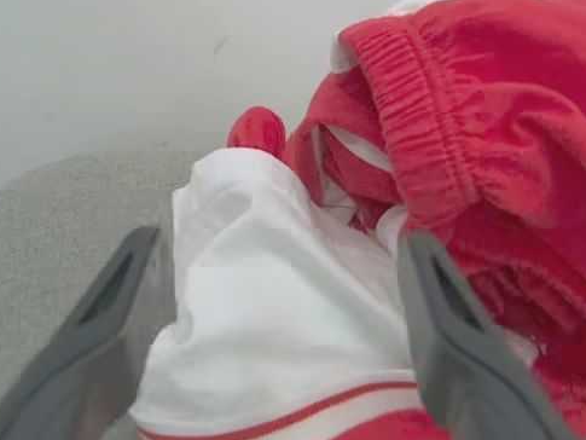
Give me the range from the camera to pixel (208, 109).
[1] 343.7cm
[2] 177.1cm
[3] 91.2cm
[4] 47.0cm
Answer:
[4]
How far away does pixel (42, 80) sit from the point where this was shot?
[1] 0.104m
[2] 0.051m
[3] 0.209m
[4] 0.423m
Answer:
[4]
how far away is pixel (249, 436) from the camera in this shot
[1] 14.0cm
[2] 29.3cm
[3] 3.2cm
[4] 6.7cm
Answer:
[1]
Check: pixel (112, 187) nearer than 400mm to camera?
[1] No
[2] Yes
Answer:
[2]
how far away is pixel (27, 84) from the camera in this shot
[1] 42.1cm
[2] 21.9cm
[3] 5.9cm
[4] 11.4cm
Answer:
[1]
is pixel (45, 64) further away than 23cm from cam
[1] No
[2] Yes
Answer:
[2]
